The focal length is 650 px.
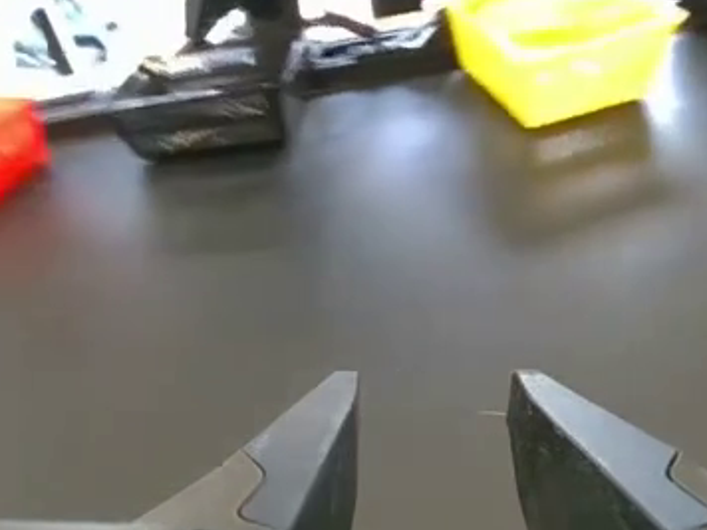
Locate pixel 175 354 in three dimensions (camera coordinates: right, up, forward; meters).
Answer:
(-0.092, -0.046, 0.330)

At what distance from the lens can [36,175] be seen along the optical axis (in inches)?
21.35

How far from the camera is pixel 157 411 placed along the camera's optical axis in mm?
299

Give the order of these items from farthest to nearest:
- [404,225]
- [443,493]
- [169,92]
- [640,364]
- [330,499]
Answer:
[169,92] > [404,225] > [640,364] > [443,493] > [330,499]

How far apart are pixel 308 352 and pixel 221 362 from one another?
4.4cm

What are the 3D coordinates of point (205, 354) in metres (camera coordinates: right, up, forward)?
(-0.075, -0.045, 0.325)

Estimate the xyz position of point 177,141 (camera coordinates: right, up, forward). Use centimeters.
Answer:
(-13.6, 9.5, 50.1)

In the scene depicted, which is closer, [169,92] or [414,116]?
[414,116]

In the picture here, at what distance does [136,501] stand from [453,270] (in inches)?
7.44

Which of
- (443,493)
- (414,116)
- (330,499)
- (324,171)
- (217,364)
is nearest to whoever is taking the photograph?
(330,499)

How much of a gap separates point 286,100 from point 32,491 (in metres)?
0.315

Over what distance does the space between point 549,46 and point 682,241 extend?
0.279 metres

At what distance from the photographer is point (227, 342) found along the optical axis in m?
0.329

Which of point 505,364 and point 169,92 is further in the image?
point 169,92

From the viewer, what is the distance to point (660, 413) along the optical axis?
247 millimetres

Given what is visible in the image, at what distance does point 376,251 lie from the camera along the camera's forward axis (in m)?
0.367

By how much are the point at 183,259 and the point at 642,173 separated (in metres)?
0.281

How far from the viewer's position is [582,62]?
407 millimetres

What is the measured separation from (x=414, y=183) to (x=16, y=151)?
0.333 m

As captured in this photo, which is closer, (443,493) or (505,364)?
(443,493)

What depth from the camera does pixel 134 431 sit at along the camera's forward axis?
11.49 inches

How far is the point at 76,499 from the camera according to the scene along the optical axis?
266 mm

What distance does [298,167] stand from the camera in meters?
0.464
